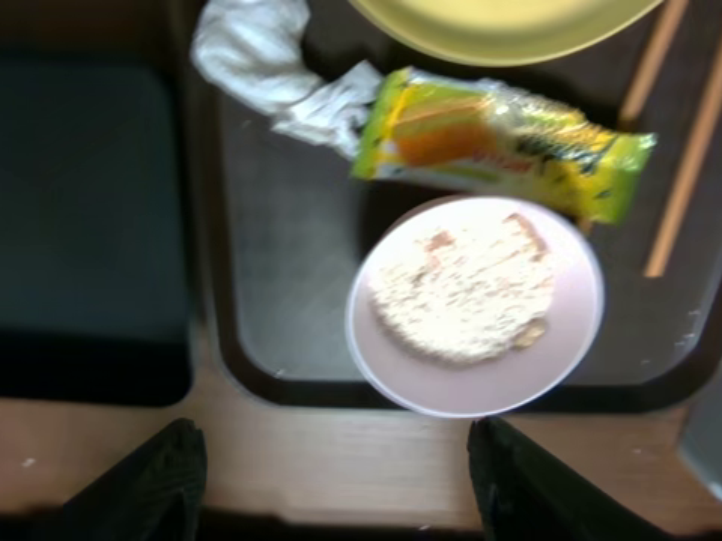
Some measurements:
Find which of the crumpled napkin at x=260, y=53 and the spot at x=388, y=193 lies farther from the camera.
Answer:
spot at x=388, y=193
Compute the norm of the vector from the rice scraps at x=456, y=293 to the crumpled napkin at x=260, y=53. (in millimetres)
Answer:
156
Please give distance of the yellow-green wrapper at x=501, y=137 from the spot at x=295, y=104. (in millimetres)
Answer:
101
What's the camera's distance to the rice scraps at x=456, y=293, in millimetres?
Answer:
271
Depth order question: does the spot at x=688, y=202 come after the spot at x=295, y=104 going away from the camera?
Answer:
yes
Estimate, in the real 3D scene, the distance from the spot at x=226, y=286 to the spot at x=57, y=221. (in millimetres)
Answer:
100
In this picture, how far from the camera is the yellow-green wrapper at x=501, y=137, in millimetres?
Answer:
242
